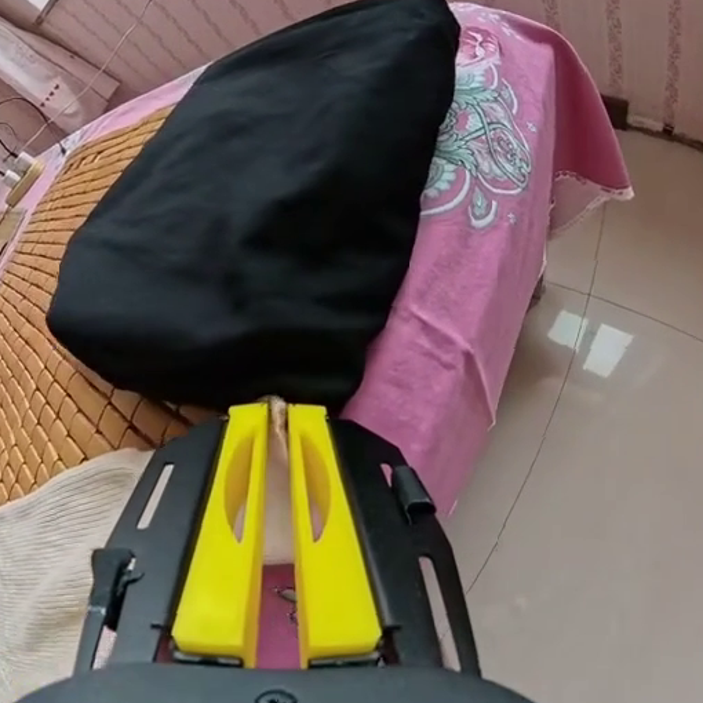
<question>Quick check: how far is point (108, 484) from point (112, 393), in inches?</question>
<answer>About 2.9 inches.</answer>
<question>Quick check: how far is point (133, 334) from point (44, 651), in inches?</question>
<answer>About 11.2 inches.</answer>
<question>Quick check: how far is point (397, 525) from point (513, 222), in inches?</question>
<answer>About 7.6 inches.</answer>
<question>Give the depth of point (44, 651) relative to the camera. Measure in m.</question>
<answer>Approximately 0.183 metres.</answer>
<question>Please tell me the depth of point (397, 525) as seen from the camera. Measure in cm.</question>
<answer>Roughly 7.6 centimetres from the viewpoint.</answer>
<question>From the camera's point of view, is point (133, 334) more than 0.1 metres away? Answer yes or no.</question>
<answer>yes</answer>
